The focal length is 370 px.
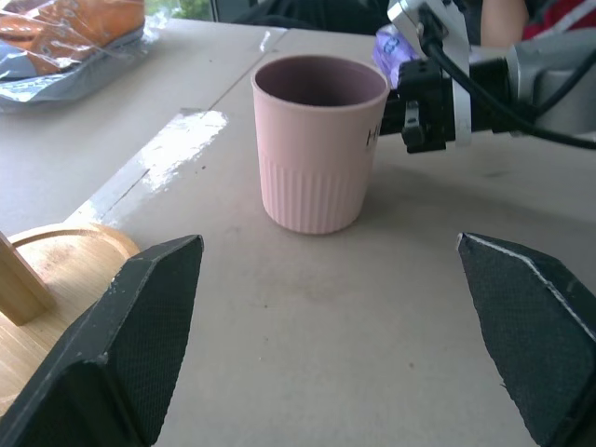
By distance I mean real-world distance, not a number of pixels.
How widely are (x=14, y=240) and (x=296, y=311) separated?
0.196 metres

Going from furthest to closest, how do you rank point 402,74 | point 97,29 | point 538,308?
point 97,29 > point 402,74 > point 538,308

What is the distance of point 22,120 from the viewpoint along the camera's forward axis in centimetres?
37.6

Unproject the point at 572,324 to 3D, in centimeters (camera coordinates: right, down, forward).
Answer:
(4.6, 1.7, 6.1)

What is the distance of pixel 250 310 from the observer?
0.215m

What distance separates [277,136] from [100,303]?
0.528ft

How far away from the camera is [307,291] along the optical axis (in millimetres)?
224

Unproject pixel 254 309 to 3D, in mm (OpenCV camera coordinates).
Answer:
(-26, 50, 215)

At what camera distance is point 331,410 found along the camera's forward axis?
0.575 ft

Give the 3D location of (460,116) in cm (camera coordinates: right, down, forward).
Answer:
(10.0, -6.7, 22.6)

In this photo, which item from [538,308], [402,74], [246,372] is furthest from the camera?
[402,74]

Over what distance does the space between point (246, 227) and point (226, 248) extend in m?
0.022

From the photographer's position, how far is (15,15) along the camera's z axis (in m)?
0.375

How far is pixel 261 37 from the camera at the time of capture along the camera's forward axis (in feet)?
1.782

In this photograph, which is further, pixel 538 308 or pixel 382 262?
pixel 382 262

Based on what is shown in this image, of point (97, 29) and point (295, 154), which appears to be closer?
point (295, 154)

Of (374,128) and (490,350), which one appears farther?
(374,128)

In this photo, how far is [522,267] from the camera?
7.4cm

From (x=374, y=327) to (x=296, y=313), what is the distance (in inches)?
1.77

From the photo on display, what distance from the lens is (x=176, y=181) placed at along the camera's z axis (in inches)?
11.94

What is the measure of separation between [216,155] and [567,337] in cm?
30.5

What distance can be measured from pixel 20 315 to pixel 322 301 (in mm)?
168

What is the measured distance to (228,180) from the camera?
0.995 ft
